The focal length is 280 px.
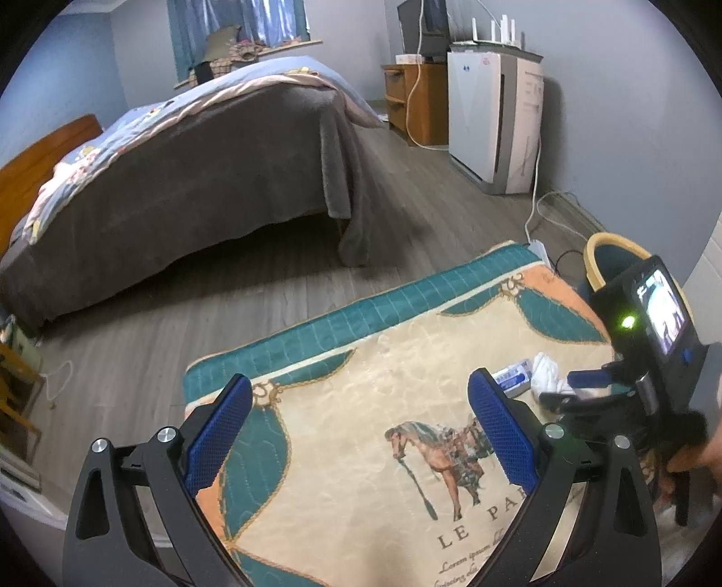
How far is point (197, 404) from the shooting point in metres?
0.26

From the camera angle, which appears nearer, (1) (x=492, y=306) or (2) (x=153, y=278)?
(1) (x=492, y=306)

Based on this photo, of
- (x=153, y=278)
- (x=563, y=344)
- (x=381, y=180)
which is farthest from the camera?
(x=381, y=180)

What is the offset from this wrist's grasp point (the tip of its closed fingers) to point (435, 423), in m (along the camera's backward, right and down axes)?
(-0.104, 0.069, 0.082)

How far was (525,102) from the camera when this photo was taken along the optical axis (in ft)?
2.17

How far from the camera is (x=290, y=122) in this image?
50.0cm

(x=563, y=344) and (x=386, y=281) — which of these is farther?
(x=386, y=281)

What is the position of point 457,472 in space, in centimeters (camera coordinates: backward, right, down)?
(-20.0, 8.5, 15.3)

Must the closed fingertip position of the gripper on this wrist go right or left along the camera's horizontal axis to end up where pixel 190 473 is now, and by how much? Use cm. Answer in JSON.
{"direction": "left", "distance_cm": 4.8}

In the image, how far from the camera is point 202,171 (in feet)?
1.76

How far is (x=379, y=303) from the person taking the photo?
32.3 centimetres

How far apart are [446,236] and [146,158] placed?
870 millimetres

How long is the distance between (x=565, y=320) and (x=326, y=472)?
1.039 feet

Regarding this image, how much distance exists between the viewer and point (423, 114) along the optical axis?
4.077 ft

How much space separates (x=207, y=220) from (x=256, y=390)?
0.55m

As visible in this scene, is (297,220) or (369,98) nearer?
(297,220)

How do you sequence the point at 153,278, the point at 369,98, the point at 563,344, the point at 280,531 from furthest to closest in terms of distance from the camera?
1. the point at 369,98
2. the point at 153,278
3. the point at 563,344
4. the point at 280,531

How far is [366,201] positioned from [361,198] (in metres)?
0.11

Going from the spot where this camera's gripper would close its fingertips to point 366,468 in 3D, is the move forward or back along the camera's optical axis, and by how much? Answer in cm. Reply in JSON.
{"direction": "forward", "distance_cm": 8.3}

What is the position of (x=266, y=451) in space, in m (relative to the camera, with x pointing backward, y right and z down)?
(-0.227, -0.092, 0.147)

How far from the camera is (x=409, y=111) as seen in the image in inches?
48.54

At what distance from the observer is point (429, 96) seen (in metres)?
1.16

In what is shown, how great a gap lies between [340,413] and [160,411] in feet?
1.74

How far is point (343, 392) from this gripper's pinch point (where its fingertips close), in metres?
0.15

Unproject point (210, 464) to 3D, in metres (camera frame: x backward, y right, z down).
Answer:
(-0.067, -0.048, 0.053)

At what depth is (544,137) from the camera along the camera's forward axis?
78.8 centimetres

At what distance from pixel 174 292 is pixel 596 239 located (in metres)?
1.08
